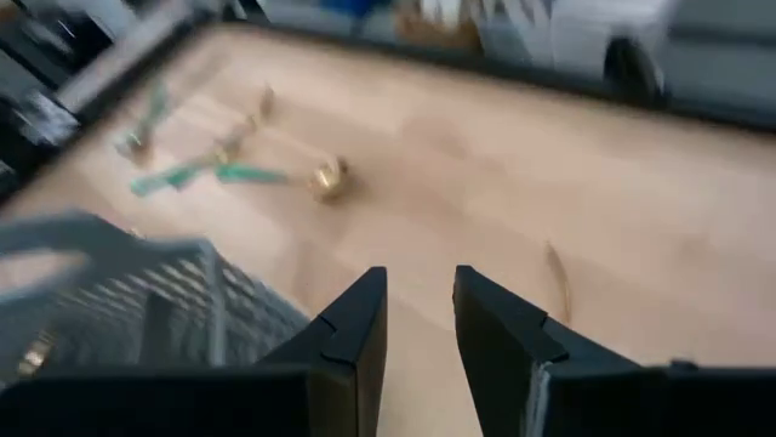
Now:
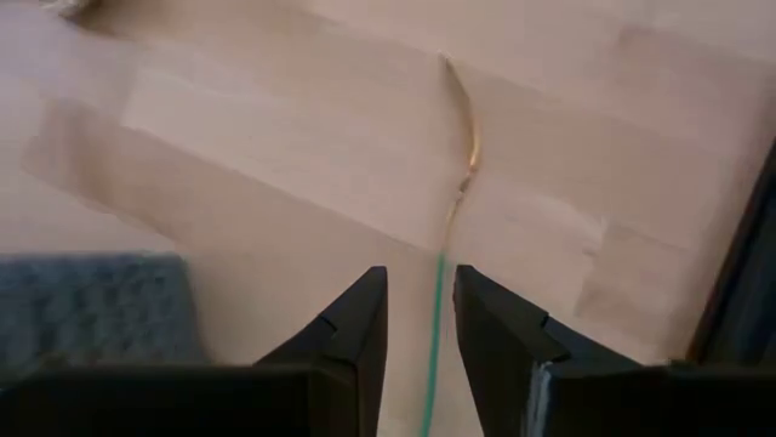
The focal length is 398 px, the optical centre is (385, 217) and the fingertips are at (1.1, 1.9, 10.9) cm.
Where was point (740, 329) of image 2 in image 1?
out of view
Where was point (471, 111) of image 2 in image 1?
[566, 281]
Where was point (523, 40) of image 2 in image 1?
[608, 240]
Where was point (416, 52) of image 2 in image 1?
[529, 240]
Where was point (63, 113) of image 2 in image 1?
[300, 247]
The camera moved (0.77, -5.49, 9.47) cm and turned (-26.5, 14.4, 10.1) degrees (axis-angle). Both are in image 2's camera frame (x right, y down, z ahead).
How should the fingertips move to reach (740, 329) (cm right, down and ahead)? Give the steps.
Match in image 1: out of view, so can't triangulate
Depth by eye ≈ 17.7 cm
Right of the camera = (x - centre x) · depth / focal length = (740 - 385) · 17.7 / 398 = 15.8 cm
Down from the camera = (y - centre y) · depth / focal length = (329 - 217) · 17.7 / 398 = 5.0 cm
From the fingertips = (right, down, depth) - fingertips = (15.8, 5.0, 17.7) - (1.1, 1.9, 10.9) = (14.7, 3.1, 6.8) cm
Between the fingers? no
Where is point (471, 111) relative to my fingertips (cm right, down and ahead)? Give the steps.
Match in image 1: (566, 281)
Lens distortion: small
Corrected for the turn = (566, 281) rotated by (26.5, -14.4, -10.1) degrees = (452, 71)
Shift in y = 71 - 111 = -40 px
Pixels from centre = 71 - 217 = -146 px
Depth = (focal length · move down - pixels from centre · move ahead) / shift = (398 · (-5.49) - (-146) · 9.47) / (-40) = (-2185.02 - (-1382.62)) / (-40) = -802.4 / (-40) = 20.1 cm
Right of the camera = (x - centre x) · depth / focal length = (471 - 385) · 20.1 / 398 = 4.3 cm
Down from the camera = (y - centre y) · depth / focal length = (111 - 217) · 20.1 / 398 = -5.4 cm
From the fingertips = (right, down, depth) - fingertips = (4.3, -5.4, 20.1) - (1.1, 1.9, 10.9) = (3.2, -7.3, 9.2) cm
Between the fingers? no
